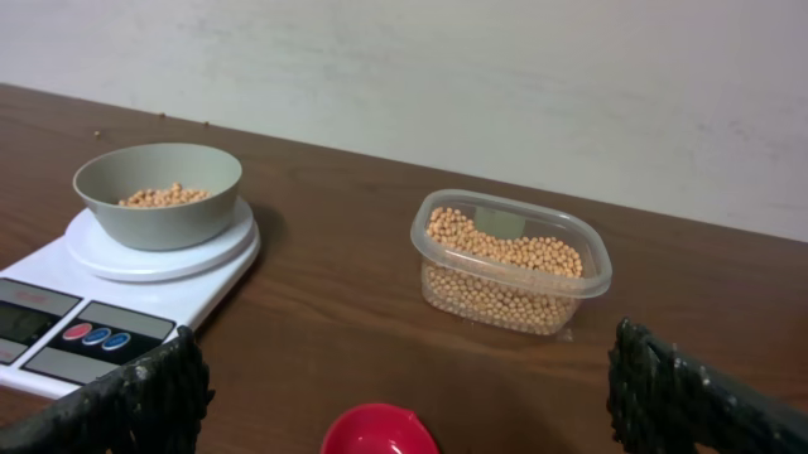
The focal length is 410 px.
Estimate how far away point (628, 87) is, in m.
0.53
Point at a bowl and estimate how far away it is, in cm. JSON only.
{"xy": [139, 168], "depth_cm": 35.7}
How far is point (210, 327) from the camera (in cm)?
30.4
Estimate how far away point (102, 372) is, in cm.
24.4
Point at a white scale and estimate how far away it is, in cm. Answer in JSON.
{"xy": [99, 298], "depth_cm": 28.7}
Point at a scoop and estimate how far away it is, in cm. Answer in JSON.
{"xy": [376, 429], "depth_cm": 22.9}
